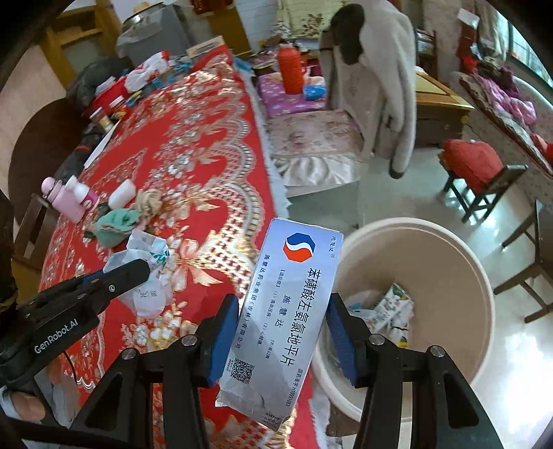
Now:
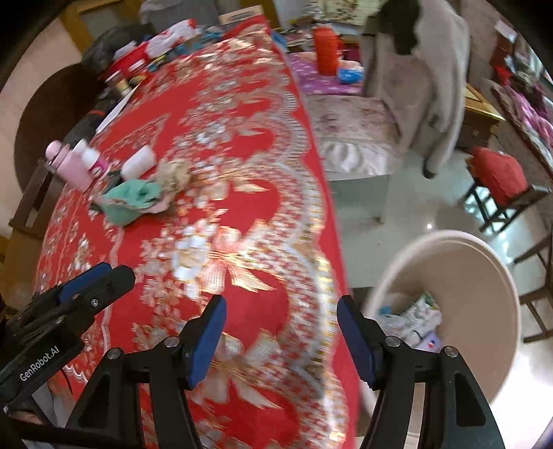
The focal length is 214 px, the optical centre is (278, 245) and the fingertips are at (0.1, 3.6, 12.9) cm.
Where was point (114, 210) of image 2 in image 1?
[104, 235]
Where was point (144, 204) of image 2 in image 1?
[128, 227]
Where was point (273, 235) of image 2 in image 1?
[222, 241]
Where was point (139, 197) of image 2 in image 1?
[123, 222]
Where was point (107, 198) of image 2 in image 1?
[98, 224]
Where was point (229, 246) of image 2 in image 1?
[190, 253]
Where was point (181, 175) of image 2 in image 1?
[154, 202]
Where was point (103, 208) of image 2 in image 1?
[95, 234]
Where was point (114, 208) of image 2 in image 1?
[103, 233]
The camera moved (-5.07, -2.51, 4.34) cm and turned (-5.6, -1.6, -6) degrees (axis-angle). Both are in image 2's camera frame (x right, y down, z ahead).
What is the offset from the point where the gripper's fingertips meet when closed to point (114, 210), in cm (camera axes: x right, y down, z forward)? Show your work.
Match in image 1: (104, 235)
Lens distortion: too large to triangulate
Depth ≈ 21.1 cm
Right of the camera ≈ -20.9 cm
Down from the camera ≈ -4.5 cm
Offset = (right, down, depth) − fingertips = (-20.9, -4.5, 21.1) − (0.1, 3.6, 12.9) = (-21.0, -8.1, 8.2) cm
Between the fingers? no
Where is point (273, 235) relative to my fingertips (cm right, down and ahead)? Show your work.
Match in image 1: (222, 241)
Lens distortion: small
Corrected for the turn = (222, 241) rotated by (5.6, 1.6, 6) degrees = (230, 215)
Shift in x = 230 − 273 = -43 px
Pixels from centre = 230 − 278 = -48 px
Depth = (focal length × move right − pixels from centre × move ahead) ÷ shift = (214 × (-5.07) − (-48) × 4.34) ÷ (-43) = (-1084.98 − (-208.32)) ÷ (-43) = -876.66 ÷ (-43) = 20.4 cm
Right of the camera = (x − centre x) × depth ÷ focal length = (273 − 278) × 20.4 ÷ 214 = -0.5 cm
Down from the camera = (y − centre y) × depth ÷ focal length = (235 − 245) × 20.4 ÷ 214 = -1.0 cm
Offset = (right, down, depth) − fingertips = (-0.5, -1.0, 20.4) − (0.1, 3.6, 12.9) = (-0.6, -4.6, 7.5) cm
Between the fingers? no
